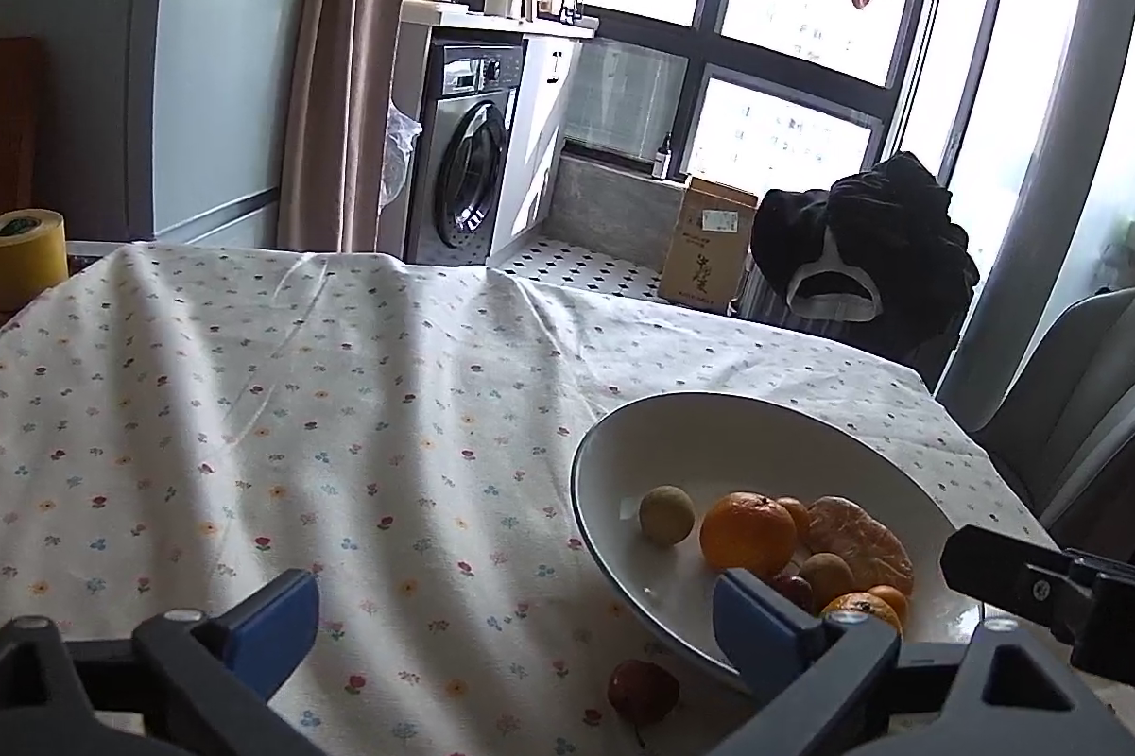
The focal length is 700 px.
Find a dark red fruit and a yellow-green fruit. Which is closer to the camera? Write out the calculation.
Dark red fruit: at (644, 691), depth ≈ 22.9 cm
Yellow-green fruit: at (665, 516), depth ≈ 30.9 cm
Depths: 22.9 < 30.9
Answer: dark red fruit
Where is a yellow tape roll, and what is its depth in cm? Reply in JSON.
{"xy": [14, 251], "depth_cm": 38.3}
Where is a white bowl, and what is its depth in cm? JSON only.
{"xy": [707, 443], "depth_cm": 36.6}
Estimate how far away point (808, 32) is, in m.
2.311
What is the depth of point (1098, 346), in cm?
91.7
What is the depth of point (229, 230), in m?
1.080
